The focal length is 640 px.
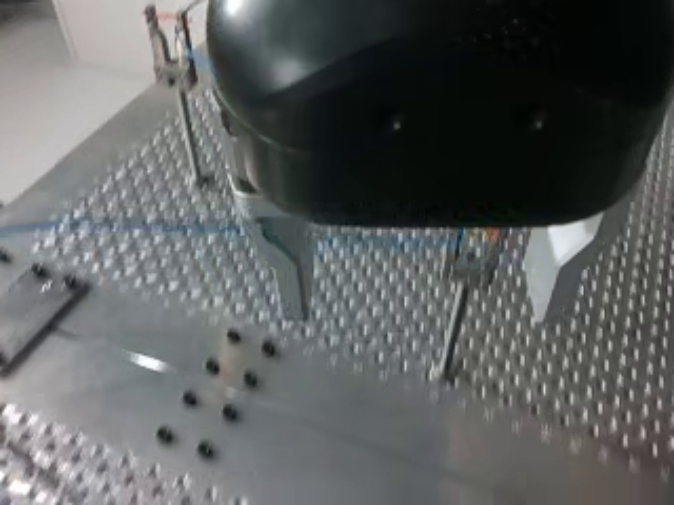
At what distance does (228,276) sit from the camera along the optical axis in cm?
53.3

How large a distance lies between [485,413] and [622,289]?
0.588ft

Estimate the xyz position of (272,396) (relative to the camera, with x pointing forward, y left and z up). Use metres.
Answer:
(0.453, 0.045, -0.102)

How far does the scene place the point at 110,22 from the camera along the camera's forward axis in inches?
74.18

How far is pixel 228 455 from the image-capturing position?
0.422 metres

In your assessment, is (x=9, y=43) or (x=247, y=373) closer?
(x=247, y=373)

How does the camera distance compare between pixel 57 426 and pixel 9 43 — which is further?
pixel 9 43

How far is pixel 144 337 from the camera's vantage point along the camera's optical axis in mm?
488

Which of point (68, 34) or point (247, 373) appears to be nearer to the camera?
point (247, 373)

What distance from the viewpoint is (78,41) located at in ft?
6.551

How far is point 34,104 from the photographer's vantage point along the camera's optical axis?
1920 millimetres

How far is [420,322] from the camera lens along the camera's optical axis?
0.501m

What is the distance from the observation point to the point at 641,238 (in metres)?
0.573

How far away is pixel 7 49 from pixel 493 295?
2.111 m

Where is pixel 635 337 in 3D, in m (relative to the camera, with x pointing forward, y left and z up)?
(0.492, -0.234, -0.067)

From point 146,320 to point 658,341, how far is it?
0.398m

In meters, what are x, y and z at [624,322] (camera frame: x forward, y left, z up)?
(0.504, -0.231, -0.057)

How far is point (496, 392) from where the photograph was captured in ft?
1.498

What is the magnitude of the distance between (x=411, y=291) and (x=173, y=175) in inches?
10.27

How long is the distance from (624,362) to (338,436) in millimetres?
226

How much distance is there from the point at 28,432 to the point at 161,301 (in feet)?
0.427

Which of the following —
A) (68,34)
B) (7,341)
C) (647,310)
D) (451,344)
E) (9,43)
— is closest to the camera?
(451,344)

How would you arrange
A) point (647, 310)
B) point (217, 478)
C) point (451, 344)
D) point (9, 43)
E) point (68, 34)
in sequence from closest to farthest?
1. point (217, 478)
2. point (451, 344)
3. point (647, 310)
4. point (68, 34)
5. point (9, 43)
